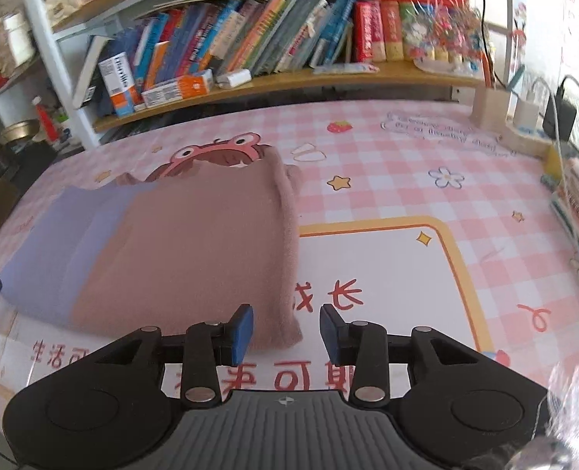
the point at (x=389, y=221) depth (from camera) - 25.9 cm
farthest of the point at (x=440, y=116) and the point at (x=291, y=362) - the point at (x=440, y=116)
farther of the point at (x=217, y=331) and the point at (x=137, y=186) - the point at (x=137, y=186)
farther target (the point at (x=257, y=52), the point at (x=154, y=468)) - the point at (x=257, y=52)
